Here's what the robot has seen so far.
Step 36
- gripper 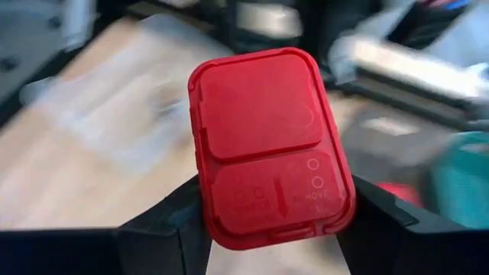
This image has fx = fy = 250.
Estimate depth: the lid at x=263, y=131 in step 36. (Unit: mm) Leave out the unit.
84
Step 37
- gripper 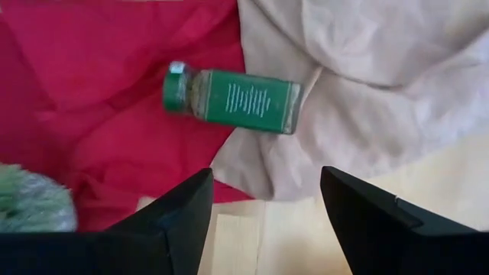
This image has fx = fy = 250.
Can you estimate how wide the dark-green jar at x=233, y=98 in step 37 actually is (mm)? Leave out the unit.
41
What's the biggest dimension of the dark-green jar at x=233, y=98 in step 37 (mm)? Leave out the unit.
108
